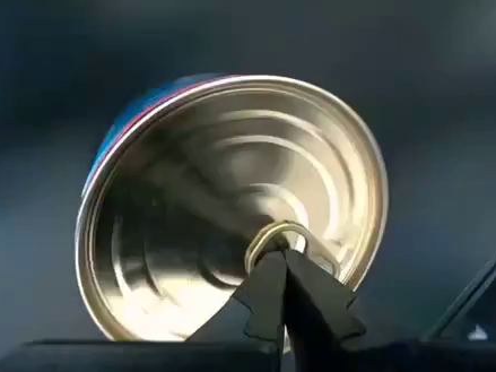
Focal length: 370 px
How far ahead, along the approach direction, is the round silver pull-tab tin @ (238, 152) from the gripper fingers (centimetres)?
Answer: 2.0
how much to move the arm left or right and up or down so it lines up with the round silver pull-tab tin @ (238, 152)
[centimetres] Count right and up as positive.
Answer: (-1.4, +3.1)
